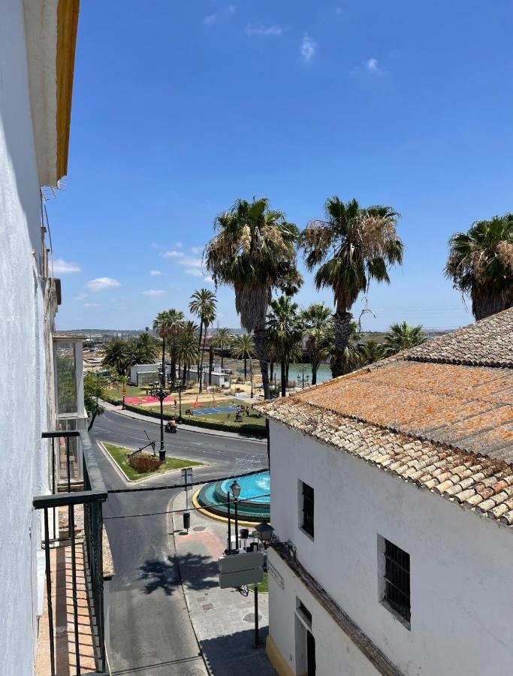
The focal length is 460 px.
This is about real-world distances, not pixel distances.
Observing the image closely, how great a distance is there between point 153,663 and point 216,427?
80.0 feet

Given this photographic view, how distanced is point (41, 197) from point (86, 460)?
363 cm

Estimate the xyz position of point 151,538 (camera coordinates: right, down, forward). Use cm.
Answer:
(-422, 803, 1831)

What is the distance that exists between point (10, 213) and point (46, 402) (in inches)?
191

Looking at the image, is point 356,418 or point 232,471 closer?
point 356,418

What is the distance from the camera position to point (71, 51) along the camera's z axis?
365 cm

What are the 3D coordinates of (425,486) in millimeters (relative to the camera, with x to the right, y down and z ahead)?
(1940, 1703, 5242)

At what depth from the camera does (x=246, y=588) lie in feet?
48.9

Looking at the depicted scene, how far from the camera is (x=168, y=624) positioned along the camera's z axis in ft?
41.9

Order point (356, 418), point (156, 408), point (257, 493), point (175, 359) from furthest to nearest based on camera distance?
1. point (175, 359)
2. point (156, 408)
3. point (257, 493)
4. point (356, 418)

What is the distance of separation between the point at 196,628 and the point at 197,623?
26cm

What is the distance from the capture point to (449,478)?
521 centimetres

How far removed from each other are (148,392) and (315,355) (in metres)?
28.9

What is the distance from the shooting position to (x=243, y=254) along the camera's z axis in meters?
18.7

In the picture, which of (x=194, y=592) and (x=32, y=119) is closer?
(x=32, y=119)

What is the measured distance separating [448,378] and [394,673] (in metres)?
4.97

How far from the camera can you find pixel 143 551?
676 inches

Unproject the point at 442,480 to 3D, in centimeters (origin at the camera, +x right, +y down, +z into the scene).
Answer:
(212, 162, 520)

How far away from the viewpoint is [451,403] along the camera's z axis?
737cm

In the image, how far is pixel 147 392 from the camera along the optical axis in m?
54.0

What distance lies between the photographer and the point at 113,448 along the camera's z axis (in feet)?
100

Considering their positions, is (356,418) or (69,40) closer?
(69,40)

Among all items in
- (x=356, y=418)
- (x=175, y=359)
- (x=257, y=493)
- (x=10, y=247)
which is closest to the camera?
(x=10, y=247)
